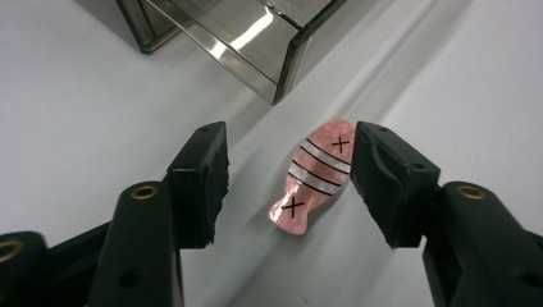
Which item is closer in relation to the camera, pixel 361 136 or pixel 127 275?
pixel 127 275

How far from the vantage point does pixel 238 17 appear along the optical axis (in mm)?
145

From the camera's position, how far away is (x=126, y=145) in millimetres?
114

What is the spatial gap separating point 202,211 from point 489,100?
0.467 ft

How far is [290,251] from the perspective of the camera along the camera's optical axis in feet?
0.33

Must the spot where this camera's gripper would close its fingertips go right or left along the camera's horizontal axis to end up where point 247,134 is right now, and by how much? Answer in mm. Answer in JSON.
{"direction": "left", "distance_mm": 20}

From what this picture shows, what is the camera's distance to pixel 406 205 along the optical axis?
0.06 meters

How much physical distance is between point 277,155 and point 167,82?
0.202 ft

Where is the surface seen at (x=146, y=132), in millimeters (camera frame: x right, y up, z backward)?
(-52, 9, -117)

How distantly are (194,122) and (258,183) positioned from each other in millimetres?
39

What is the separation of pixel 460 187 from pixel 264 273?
0.07 metres

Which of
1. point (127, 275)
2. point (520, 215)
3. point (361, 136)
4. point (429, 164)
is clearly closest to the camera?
point (127, 275)

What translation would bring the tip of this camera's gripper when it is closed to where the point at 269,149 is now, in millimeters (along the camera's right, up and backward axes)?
(-11, 8, -3)

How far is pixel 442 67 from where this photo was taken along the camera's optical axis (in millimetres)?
138

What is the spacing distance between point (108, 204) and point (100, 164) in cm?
1.7

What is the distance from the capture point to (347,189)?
11.0 cm

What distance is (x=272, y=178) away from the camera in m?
0.11

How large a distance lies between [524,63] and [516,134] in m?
0.05

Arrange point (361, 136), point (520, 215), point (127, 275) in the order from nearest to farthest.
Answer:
point (127, 275)
point (361, 136)
point (520, 215)

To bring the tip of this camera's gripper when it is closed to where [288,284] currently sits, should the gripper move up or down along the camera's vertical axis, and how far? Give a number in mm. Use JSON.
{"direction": "down", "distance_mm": 39}

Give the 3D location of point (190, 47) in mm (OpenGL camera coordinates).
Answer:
(-39, 51, -135)

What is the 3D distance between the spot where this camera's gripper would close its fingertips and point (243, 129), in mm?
28

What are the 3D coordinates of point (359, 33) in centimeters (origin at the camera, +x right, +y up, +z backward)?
(4.7, 6.2, -14.4)

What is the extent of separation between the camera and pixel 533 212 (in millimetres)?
109

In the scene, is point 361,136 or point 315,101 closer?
point 361,136

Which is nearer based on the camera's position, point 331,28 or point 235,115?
point 331,28

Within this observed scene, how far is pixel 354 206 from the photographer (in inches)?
4.23
